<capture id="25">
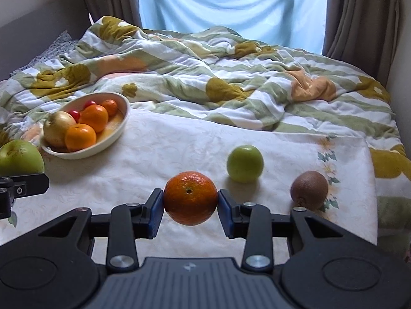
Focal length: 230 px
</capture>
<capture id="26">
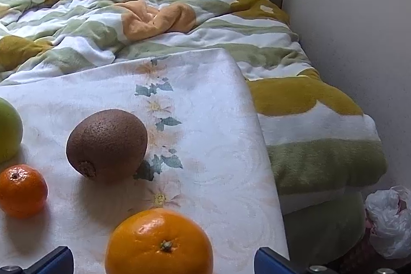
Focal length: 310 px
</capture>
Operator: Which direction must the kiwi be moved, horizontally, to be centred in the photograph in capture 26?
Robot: right
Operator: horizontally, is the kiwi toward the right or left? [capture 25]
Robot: right
